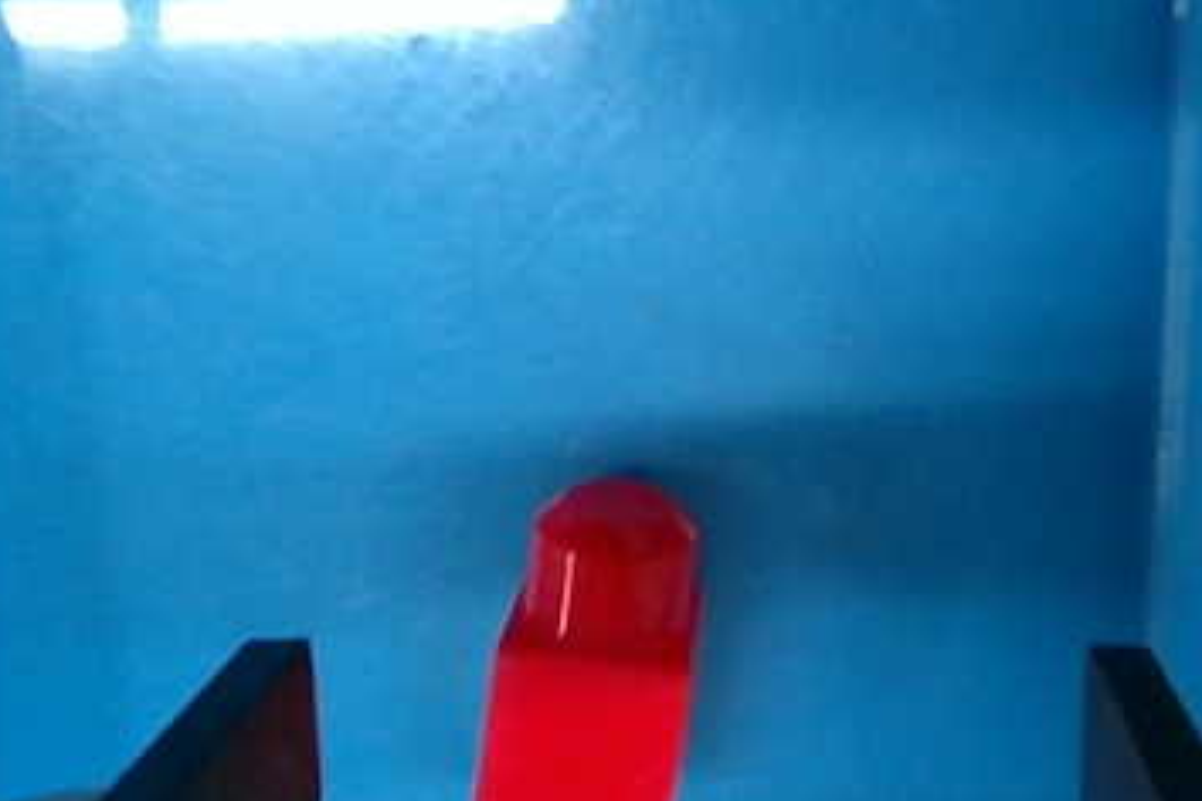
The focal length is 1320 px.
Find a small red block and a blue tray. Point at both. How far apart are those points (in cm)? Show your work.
Small red block: at (592, 670), depth ≈ 19.9 cm
Blue tray: at (320, 86), depth ≈ 21.4 cm
Gap in the image plane ≈ 10.1 cm
Depth gap = 21.4 - 19.9 = 1.5 cm
Total distance = √(gap in the image plane² + depth gap²) = √(10.1² + 1.5²) = 10.2 cm
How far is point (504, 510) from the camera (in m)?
0.227
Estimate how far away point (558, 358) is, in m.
0.223
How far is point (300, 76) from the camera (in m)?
0.214
